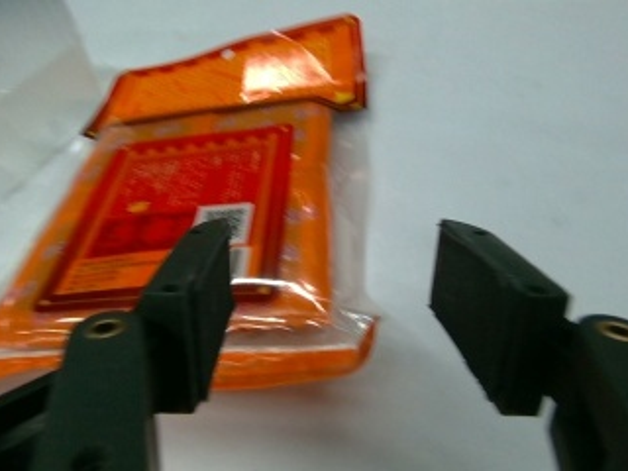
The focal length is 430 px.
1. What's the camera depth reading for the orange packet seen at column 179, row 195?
About 200 millimeters
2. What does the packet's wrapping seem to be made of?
It seems to be made of shiny, partly clear plastic.
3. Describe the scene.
An orange and red packet with a shiny wrapper lies on a plain, pale surface. Two dark gripper fingers reach in from the bottom of the view, one overlapping the packet and the other over the bare surface. Something pale and translucent is partly visible at the upper left.
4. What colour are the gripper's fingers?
The gripper's fingers are black.
